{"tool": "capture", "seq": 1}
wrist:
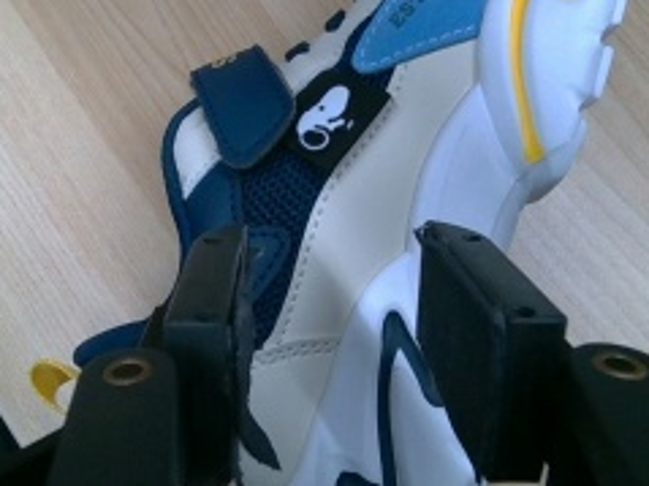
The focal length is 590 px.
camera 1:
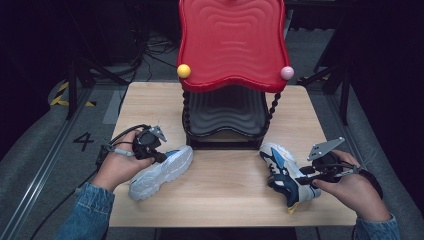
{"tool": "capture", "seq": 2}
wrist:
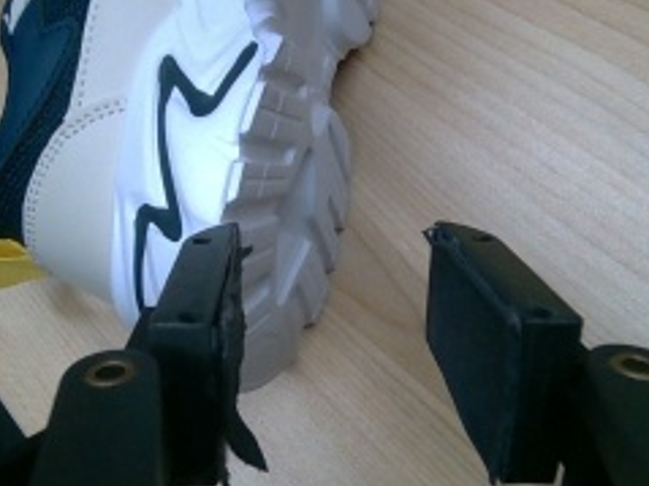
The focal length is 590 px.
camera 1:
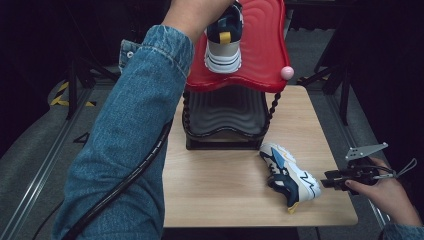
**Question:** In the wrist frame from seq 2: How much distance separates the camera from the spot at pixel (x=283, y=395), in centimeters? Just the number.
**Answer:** 18

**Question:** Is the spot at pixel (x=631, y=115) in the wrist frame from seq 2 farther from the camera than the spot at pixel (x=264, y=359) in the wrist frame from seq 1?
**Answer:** yes

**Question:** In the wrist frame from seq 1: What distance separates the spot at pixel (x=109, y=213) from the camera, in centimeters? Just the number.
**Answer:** 21

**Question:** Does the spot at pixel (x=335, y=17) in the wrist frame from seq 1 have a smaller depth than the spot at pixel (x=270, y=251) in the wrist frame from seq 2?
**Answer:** no

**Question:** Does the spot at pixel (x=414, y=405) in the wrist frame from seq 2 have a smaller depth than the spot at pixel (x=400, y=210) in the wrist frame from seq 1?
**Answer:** no

